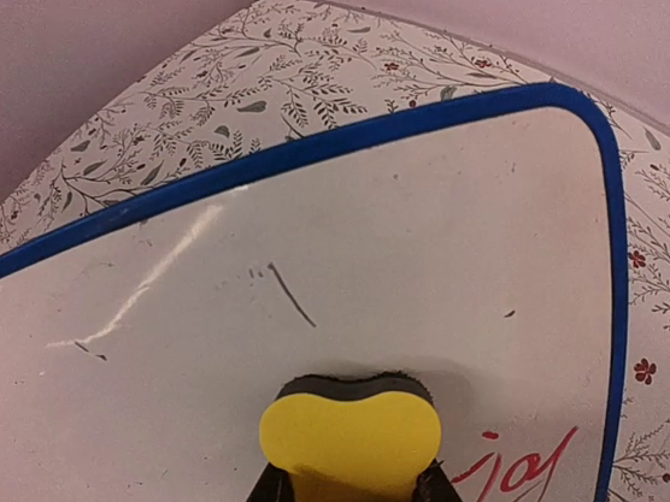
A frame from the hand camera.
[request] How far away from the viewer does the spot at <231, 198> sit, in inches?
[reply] 3.3 inches.
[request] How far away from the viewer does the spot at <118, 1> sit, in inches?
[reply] 16.9 inches.
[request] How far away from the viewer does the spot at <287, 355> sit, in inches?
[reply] 3.7 inches.
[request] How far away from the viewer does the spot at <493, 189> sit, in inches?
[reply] 3.4 inches.
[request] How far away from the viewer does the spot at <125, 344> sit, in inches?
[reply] 3.7 inches.
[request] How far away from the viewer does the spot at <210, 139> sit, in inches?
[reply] 14.5 inches.
